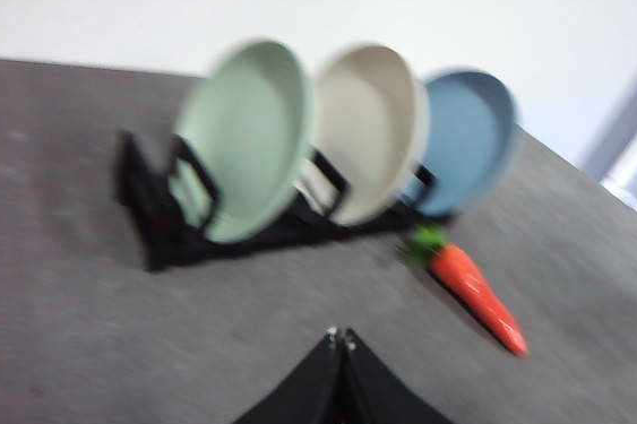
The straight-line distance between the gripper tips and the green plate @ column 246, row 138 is 17 in.
